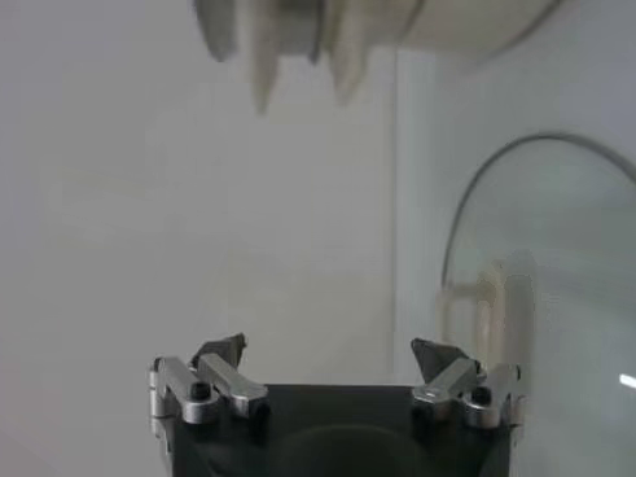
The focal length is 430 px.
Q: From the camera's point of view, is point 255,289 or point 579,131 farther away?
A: point 255,289
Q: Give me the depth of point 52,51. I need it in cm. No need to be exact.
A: ~54 centimetres
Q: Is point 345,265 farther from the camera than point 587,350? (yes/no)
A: yes
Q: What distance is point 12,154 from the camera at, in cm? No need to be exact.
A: ~56 centimetres
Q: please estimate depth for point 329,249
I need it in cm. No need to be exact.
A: ~61 centimetres
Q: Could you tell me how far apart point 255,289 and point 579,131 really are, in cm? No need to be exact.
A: ~46 centimetres
